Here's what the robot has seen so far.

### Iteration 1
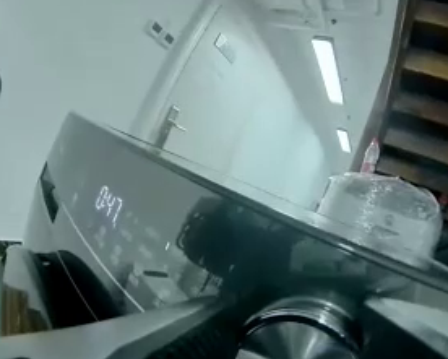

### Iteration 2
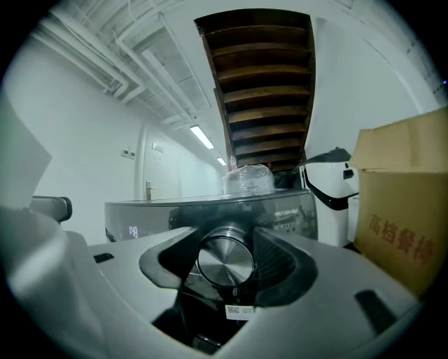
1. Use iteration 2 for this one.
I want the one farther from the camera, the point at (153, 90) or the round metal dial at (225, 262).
point at (153, 90)
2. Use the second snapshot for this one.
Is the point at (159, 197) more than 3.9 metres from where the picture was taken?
no
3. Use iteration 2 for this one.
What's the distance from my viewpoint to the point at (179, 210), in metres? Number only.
0.13
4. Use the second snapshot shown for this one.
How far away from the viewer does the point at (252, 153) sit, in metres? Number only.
1.76
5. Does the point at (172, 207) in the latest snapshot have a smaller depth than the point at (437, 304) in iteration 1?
no
